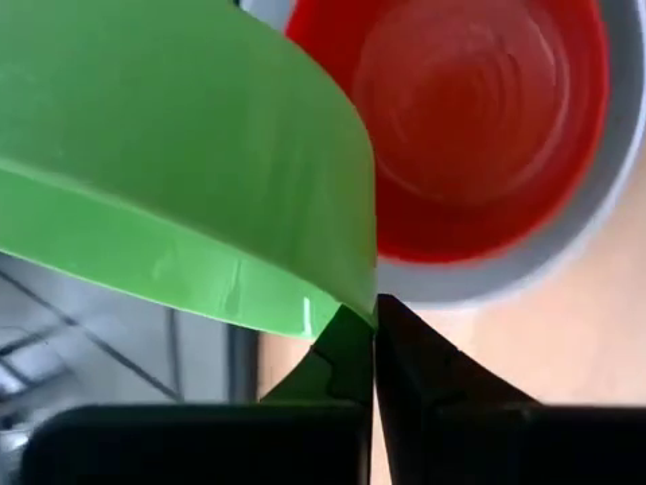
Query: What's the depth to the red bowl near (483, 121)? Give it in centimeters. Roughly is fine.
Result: The camera is 19 centimeters from the red bowl near (483, 121).
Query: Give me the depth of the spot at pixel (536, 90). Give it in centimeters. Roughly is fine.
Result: Roughly 17 centimeters from the viewpoint.
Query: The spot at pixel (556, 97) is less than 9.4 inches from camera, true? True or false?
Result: True.
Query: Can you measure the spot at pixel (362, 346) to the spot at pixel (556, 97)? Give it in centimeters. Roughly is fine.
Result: 15 centimeters or so.
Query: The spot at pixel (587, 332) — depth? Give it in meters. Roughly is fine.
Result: Maybe 0.20 meters.
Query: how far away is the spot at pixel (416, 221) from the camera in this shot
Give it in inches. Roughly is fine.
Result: About 8 inches from the camera.
